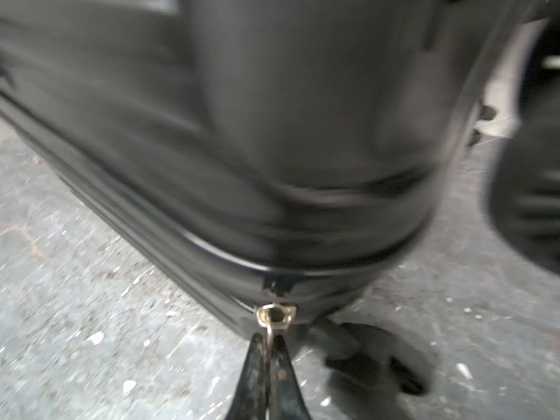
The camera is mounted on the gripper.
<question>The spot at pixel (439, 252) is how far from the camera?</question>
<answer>9.2 inches</answer>
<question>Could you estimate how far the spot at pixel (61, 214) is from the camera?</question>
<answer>11.4 inches</answer>
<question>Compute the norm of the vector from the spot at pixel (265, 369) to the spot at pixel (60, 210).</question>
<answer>13.9 inches</answer>
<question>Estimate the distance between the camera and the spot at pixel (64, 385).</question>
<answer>6.8 inches</answer>
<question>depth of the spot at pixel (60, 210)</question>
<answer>11.5 inches</answer>
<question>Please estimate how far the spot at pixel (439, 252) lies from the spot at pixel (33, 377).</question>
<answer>14.2 inches</answer>
